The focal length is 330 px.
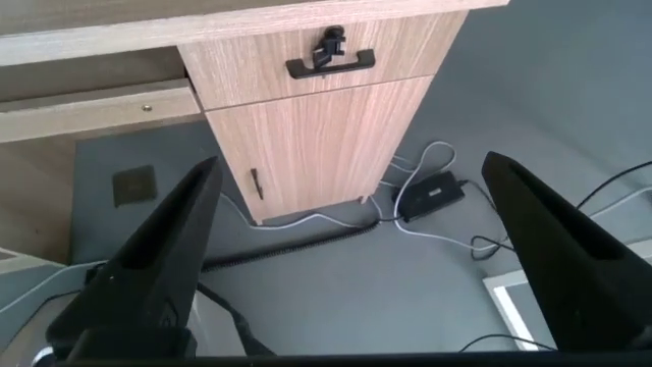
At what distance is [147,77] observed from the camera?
14.64 inches

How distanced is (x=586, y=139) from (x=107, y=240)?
1.63m

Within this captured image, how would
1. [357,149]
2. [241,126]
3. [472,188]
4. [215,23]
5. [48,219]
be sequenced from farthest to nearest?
[472,188] > [48,219] > [357,149] > [241,126] > [215,23]

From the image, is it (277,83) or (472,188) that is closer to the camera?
(277,83)

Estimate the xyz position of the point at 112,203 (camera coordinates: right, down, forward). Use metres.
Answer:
(-0.592, 0.067, 0.923)

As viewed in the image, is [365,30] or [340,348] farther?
[340,348]

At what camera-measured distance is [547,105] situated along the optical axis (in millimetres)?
1296

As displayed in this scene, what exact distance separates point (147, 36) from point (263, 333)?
0.77 m

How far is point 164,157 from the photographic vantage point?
98.4cm

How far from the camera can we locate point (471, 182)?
1.10 m

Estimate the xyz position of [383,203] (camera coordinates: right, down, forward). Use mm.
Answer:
(185, 74, 1037)

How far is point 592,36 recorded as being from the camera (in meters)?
1.48

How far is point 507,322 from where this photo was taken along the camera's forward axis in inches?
35.34

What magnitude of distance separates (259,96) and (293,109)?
6.0 cm

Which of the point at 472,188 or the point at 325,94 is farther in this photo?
the point at 472,188

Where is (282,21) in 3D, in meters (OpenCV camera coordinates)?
(-0.040, -0.150, 0.317)

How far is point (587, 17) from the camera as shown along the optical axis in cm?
153.4

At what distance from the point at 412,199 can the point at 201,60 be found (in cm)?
79.4

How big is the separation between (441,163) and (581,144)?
565 millimetres

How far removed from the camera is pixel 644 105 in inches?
51.87

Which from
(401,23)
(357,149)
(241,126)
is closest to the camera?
(401,23)

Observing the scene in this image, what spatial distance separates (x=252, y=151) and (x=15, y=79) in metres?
0.29

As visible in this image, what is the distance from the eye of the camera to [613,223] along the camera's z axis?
43.00 inches
